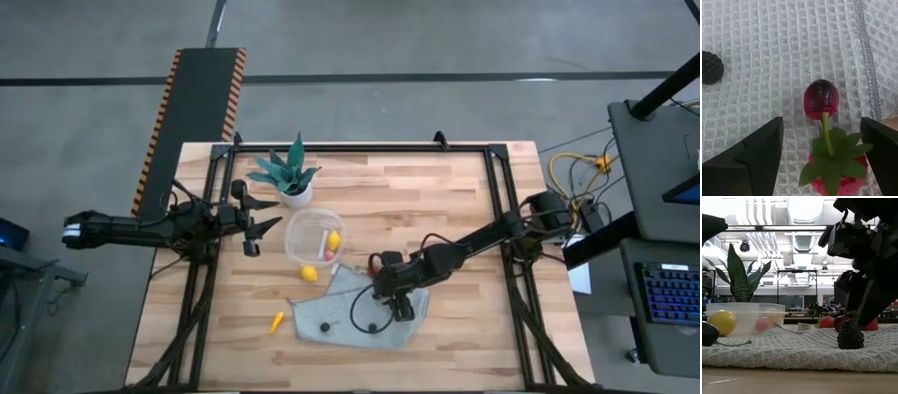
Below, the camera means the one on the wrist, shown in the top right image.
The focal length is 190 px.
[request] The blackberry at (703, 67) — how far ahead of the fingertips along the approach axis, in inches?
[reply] Looks like 0.8 inches.
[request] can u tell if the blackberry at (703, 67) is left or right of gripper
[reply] Left, that's it.
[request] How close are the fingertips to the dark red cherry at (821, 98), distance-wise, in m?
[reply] The gap is 0.018 metres.
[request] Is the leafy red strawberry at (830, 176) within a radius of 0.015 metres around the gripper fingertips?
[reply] no
